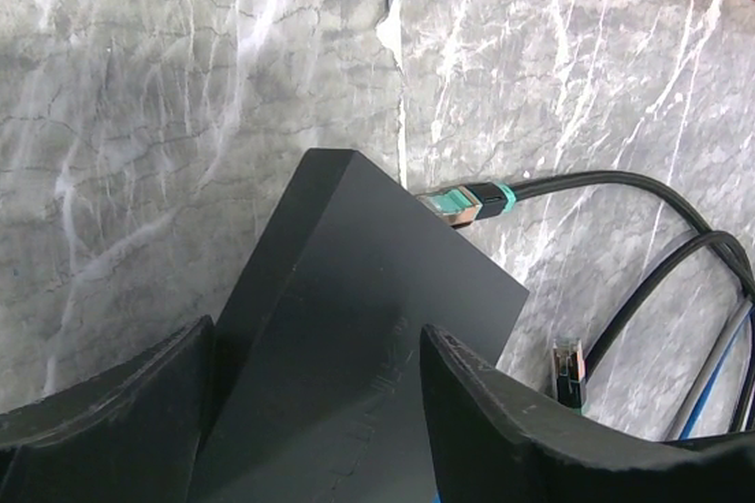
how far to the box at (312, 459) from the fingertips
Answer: The gap is 3.9 centimeters.
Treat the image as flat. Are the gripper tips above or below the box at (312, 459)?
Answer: The gripper tips appear above the box at (312, 459) in the image.
